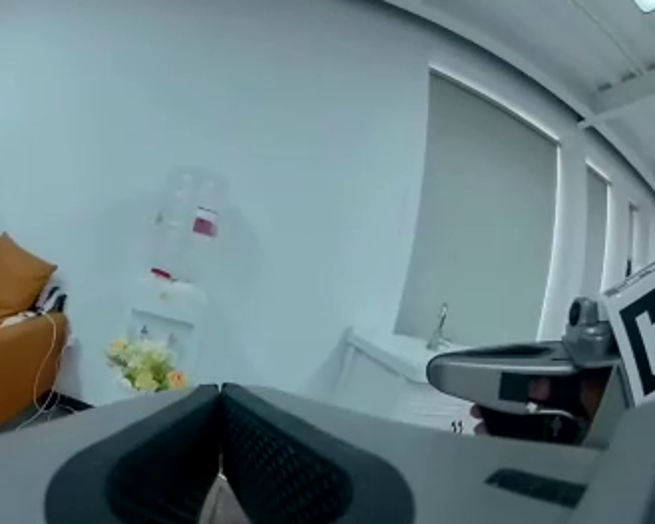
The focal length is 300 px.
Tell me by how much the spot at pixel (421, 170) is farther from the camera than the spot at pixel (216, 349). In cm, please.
~35 centimeters
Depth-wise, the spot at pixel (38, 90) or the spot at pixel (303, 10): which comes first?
The spot at pixel (38, 90)
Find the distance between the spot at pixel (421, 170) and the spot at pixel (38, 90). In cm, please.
~215 centimeters
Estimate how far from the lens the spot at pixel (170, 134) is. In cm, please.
~121 centimeters
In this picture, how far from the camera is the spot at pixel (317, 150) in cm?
~147 centimeters
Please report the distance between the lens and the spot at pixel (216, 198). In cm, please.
~111 centimeters
